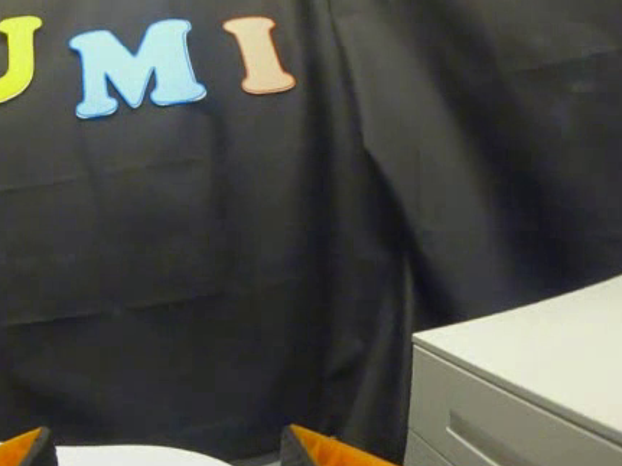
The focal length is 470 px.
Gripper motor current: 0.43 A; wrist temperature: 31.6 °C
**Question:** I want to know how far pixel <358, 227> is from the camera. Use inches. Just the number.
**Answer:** 52.8

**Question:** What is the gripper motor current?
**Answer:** 0.43 A

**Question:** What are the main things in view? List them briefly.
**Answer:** colourful letters, dark cloth, pale cabinet, rounded white surface

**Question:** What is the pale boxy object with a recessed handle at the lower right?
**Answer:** a cabinet with drawers

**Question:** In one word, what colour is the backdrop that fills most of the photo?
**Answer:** black

